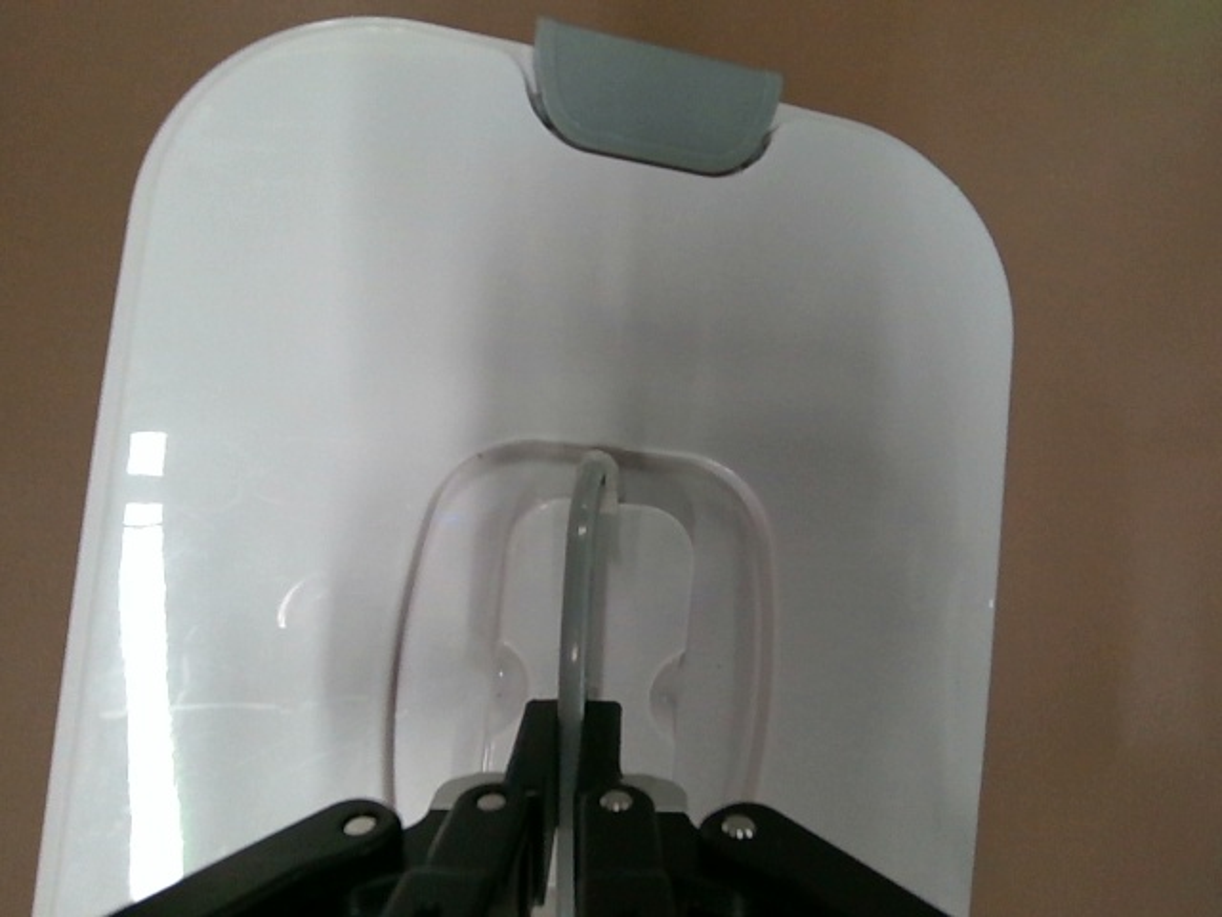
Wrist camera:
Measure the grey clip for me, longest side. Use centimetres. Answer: approximately 6.8 centimetres
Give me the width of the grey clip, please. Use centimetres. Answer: approximately 3.5 centimetres
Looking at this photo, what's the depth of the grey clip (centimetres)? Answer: approximately 21.1 centimetres
